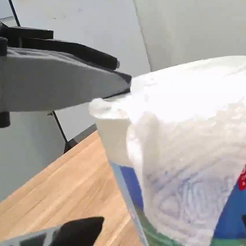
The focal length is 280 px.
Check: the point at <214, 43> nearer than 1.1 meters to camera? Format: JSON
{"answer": false}

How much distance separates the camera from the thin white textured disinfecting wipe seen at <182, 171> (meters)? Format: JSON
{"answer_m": 0.115}

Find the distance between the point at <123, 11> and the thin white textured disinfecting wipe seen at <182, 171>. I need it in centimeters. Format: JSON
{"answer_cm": 250.4}

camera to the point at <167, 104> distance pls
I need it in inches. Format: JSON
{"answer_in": 4.8}

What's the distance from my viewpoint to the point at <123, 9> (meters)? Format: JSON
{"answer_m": 2.421}

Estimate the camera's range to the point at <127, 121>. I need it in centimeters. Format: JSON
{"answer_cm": 12.3}

